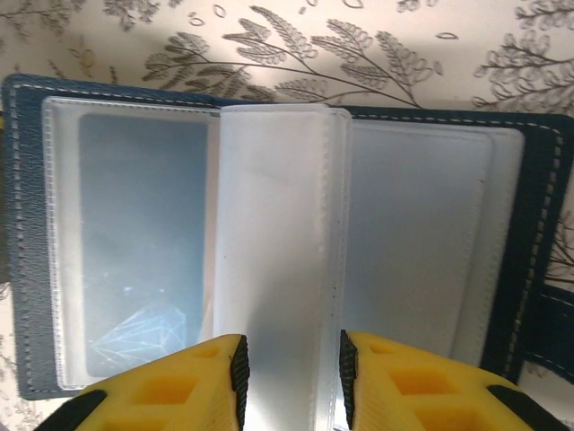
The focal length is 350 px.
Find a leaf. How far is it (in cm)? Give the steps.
Location: (369, 75)
Opposite edges: (342, 66), (387, 81)
Span in pixels = √((387 − 342)² + (81 − 66)²) = 47 px
Actual span ≈ 1.4 cm
Distance from the camera = focal length × actual span ÷ span in pixels = 350 × 1.4 ÷ 47 = 10.4 cm
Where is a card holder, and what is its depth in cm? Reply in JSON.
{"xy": [489, 184], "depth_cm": 9.1}
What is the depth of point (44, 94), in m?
0.097
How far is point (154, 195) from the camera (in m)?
0.110
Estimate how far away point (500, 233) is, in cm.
9.2
